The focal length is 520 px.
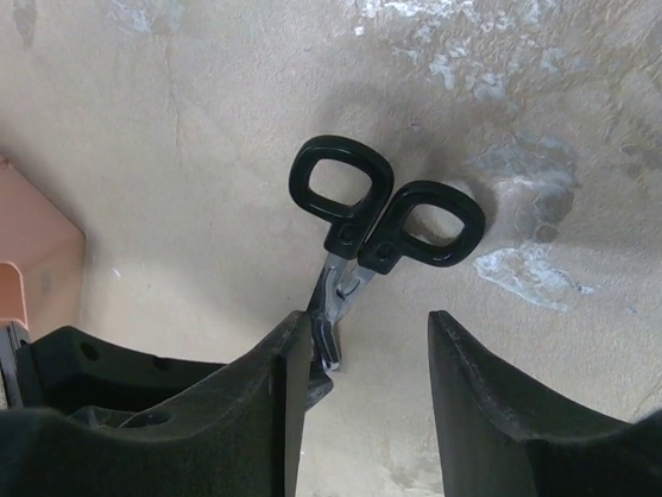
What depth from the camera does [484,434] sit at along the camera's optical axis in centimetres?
7.5

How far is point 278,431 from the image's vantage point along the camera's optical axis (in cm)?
10.2

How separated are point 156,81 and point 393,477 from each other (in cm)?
23.0

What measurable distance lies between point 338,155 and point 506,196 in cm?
5.2

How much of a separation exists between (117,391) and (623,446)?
0.568ft

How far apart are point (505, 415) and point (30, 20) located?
0.267 meters

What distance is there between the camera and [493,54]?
0.430 ft

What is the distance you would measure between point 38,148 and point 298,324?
24.9cm

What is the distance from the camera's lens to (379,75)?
0.506 ft

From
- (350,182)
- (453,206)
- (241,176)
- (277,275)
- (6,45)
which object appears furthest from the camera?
(6,45)

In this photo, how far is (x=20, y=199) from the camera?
33.3 cm

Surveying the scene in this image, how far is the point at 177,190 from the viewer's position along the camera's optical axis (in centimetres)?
25.0

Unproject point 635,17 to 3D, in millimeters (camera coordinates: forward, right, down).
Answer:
(109, 67, -51)

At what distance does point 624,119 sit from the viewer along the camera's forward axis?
120 mm

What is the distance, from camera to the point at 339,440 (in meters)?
0.294

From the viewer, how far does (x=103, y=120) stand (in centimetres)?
25.5

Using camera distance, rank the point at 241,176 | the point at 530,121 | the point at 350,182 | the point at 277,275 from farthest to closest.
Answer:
the point at 277,275 > the point at 241,176 > the point at 350,182 > the point at 530,121

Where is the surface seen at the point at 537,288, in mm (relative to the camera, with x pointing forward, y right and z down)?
(160, 66, 13)

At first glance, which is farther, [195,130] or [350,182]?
[195,130]

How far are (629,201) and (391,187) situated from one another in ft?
0.226

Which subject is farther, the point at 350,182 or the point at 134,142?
the point at 134,142

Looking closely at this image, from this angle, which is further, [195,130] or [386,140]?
[195,130]

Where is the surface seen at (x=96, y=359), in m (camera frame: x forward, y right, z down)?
(0.177, -0.078, 0.037)
